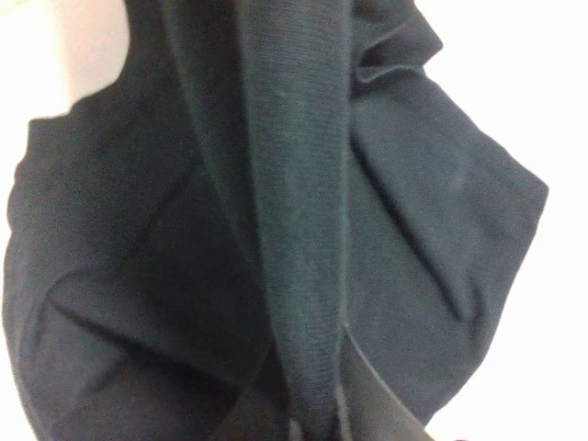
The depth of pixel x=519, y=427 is 0.458m.
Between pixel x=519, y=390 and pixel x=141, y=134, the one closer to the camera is pixel x=141, y=134.
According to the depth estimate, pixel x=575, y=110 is 0.408m from the camera.
